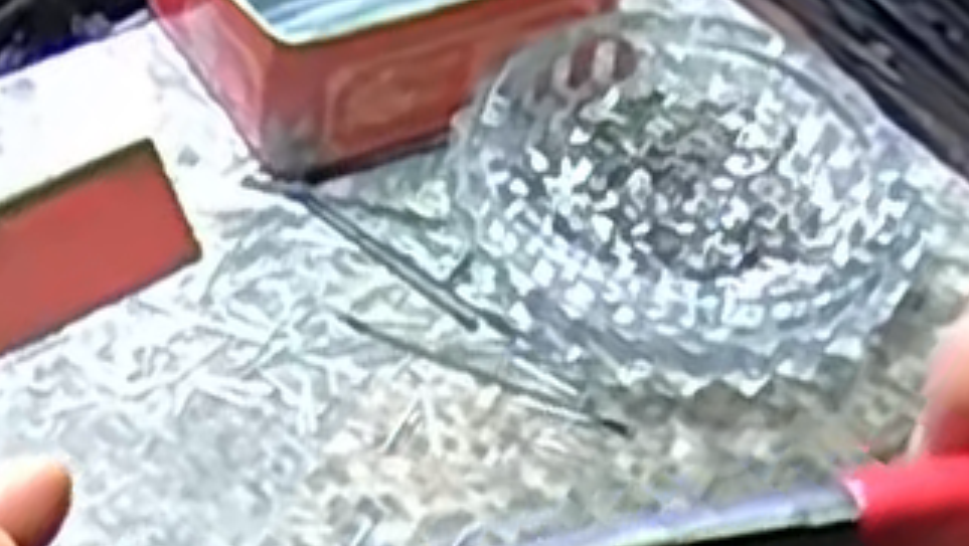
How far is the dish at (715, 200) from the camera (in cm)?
49.6
